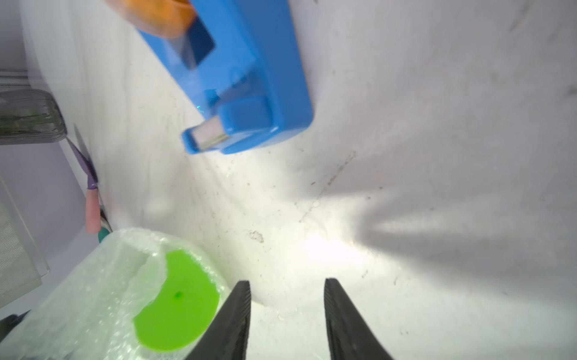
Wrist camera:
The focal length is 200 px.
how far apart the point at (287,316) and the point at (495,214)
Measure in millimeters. 150 mm
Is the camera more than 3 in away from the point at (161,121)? Yes
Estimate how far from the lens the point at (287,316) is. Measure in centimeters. 16.3 cm
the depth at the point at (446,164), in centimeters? 7.4 cm
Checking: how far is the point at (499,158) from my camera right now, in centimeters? 6.6 cm
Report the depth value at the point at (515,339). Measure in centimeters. 7.8 cm
